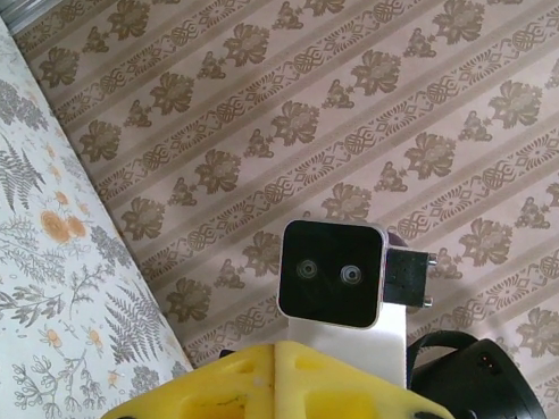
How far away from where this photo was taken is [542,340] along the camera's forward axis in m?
0.602

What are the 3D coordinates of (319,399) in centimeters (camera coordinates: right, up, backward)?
(0.7, -3.1, -7.2)

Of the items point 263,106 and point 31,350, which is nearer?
point 31,350

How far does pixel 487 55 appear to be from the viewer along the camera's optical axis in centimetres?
61.8

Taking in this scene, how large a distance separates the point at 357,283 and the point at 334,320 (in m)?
0.018

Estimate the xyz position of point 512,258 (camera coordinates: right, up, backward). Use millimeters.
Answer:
(317, -66, -609)

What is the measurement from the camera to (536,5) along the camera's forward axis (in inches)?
24.09

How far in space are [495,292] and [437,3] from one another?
41.1 centimetres

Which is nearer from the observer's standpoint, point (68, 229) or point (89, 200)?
point (68, 229)

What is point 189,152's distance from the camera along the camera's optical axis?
0.661m

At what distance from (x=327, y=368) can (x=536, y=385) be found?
654mm

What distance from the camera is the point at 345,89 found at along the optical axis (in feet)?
2.094

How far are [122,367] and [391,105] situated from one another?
0.482 metres

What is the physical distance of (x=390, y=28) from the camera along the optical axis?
2.077 ft

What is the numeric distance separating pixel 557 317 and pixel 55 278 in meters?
0.622

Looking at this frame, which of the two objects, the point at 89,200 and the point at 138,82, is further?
the point at 138,82

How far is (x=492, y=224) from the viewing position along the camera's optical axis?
613 mm

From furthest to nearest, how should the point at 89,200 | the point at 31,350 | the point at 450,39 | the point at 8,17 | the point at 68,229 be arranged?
the point at 8,17
the point at 450,39
the point at 89,200
the point at 68,229
the point at 31,350

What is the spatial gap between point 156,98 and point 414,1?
404 millimetres

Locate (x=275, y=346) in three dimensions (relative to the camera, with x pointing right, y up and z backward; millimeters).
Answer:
(-1, -27, -88)

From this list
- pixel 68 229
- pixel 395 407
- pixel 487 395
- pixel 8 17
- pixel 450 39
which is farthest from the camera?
pixel 8 17

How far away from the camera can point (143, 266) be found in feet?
2.172

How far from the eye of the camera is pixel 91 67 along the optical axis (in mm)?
682
